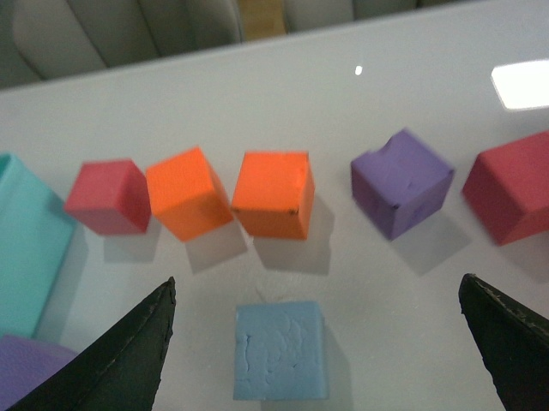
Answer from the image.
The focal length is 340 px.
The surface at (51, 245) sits 0.369 m from the camera.
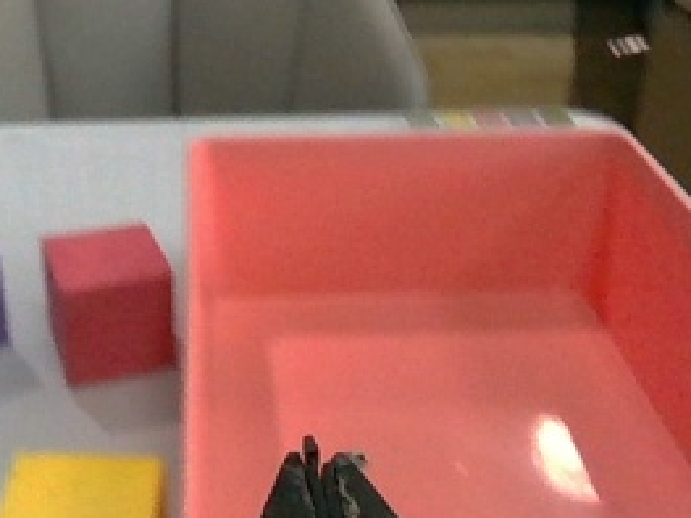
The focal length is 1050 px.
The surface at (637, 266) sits 0.585 m from the camera.
